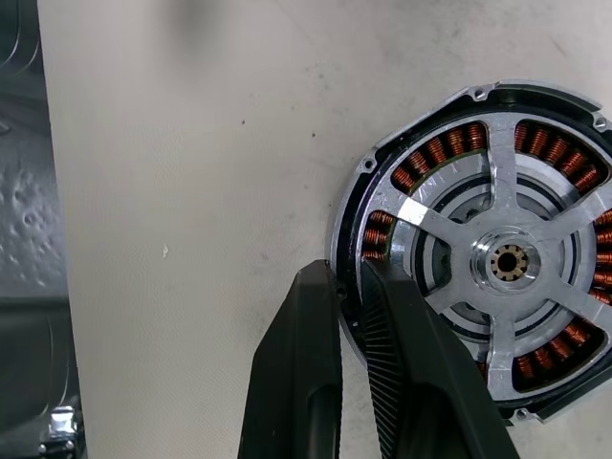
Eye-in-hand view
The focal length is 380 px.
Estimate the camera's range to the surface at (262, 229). 5.4 inches.
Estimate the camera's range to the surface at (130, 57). 5.5 inches.
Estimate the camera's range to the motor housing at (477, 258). 3.9 inches.
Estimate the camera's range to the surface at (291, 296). 3.1 inches.
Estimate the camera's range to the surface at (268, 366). 2.5 inches.
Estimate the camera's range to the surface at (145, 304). 5.4 inches.
